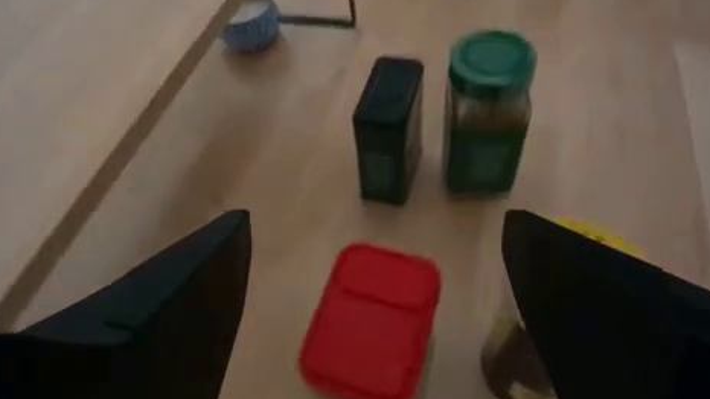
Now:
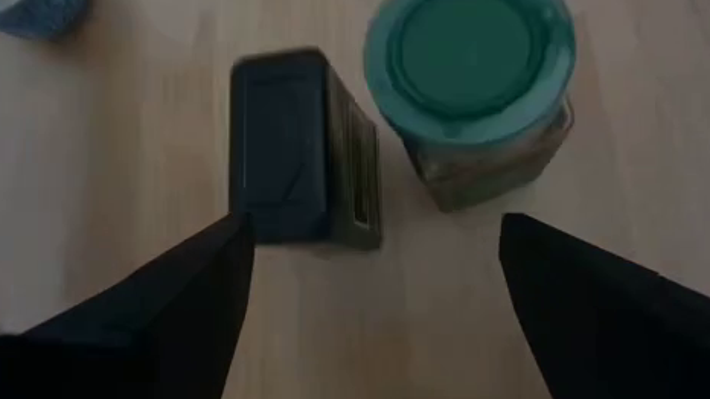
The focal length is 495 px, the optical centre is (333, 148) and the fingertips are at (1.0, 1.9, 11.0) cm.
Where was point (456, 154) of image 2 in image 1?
[479, 97]
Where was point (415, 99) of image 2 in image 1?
[468, 65]
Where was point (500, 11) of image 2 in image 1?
[510, 46]
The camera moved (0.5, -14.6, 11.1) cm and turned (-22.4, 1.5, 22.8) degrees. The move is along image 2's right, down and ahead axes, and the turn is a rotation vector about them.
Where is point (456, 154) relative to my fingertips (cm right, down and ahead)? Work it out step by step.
Match in image 1: (479, 97)
Lens distortion: small
Without the rotation = (479, 97) rotated by (22.4, -1.5, -22.8) degrees = (409, -174)
Shift in y = -174 − 154 = -328 px
Pixels from centre = -174 − 148 = -322 px
Depth = (focal length × move down − pixels from centre × move ahead) ÷ shift = (495 × (-14.6) − (-322) × 11.1) ÷ (-328) = (-7227 − (-3574.2)) ÷ (-328) = -3652.8 ÷ (-328) = 11.1 cm
Right of the camera = (x − centre x) × depth ÷ focal length = (456 − 333) × 11.1 ÷ 495 = 2.8 cm
Down from the camera = (y − centre y) × depth ÷ focal length = (154 − 148) × 11.1 ÷ 495 = 0.1 cm
From the fingertips = (right, down, depth) − fingertips = (2.8, 0.1, 11.1) − (1.0, 1.9, 11.0) = (1.8, -1.8, 0.1) cm
Between the fingers? maybe
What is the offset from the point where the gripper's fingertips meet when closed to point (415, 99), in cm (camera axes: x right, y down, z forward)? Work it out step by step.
Match in image 1: (468, 65)
Lens distortion: small
Without the rotation = (468, 65) rotated by (22.4, -1.5, -22.8) degrees = (385, -209)
Shift in y = -209 − 99 = -308 px
Pixels from centre = -209 − 148 = -357 px
Depth = (focal length × move down − pixels from centre × move ahead) ÷ shift = (495 × (-14.6) − (-357) × 11.1) ÷ (-308) = (-7227 − (-3962.7)) ÷ (-308) = -3264.3 ÷ (-308) = 10.6 cm
Right of the camera = (x − centre x) × depth ÷ focal length = (415 − 333) × 10.6 ÷ 495 = 1.8 cm
Down from the camera = (y − centre y) × depth ÷ focal length = (99 − 148) × 10.6 ÷ 495 = -1.0 cm
From the fingertips = (right, down, depth) − fingertips = (1.8, -1.0, 10.6) − (1.0, 1.9, 11.0) = (0.8, -2.9, -0.4) cm
Between the fingers? no
